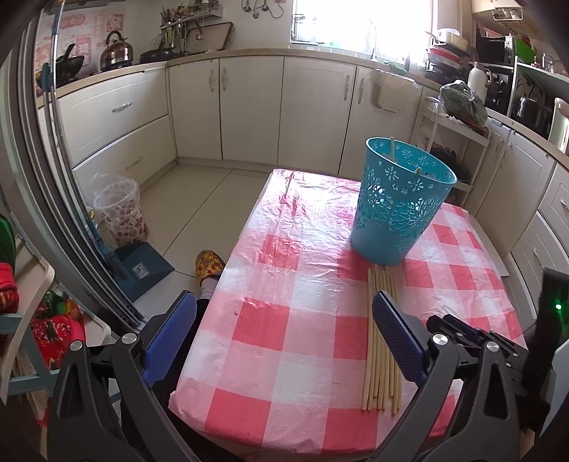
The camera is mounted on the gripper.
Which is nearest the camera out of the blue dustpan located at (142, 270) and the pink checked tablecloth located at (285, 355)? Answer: The pink checked tablecloth.
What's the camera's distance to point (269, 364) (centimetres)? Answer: 19 cm.
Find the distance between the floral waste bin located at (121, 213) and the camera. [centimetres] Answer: 69 cm.
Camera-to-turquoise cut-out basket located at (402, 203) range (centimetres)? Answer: 23 cm.
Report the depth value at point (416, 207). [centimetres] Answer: 22 cm.
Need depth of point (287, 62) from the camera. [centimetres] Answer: 88 cm.
